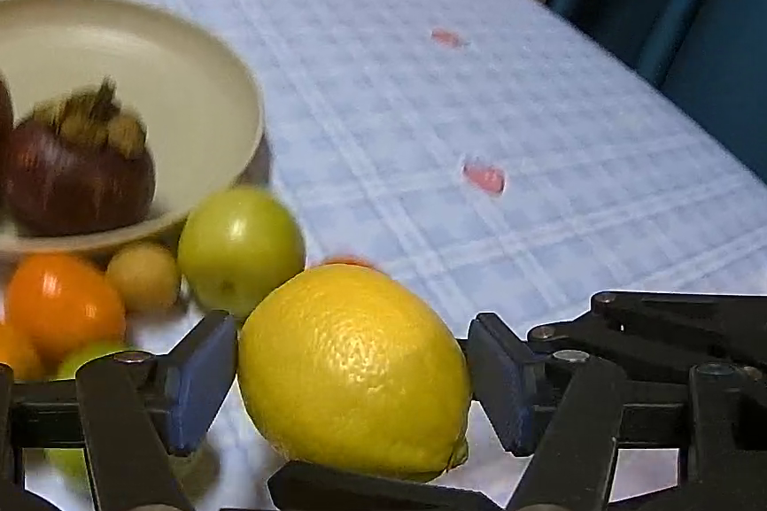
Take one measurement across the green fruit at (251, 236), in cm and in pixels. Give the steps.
Actual size ≈ 4.5 cm
Endpoints: (189, 289), (287, 207)
Size in pixels = √((287 − 189)² + (289 − 207)²) = 128 px
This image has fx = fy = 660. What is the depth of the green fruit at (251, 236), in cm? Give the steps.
Depth = focal length × actual size / size in pixels = 660 × 4.5 / 128 = 23.2 cm
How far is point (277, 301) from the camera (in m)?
0.15
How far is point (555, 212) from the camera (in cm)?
34.1
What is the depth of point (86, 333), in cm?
19.1
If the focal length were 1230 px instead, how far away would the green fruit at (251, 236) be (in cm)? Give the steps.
Depth = focal length × actual size / size in pixels = 1230 × 4.5 / 128 = 43.2 cm
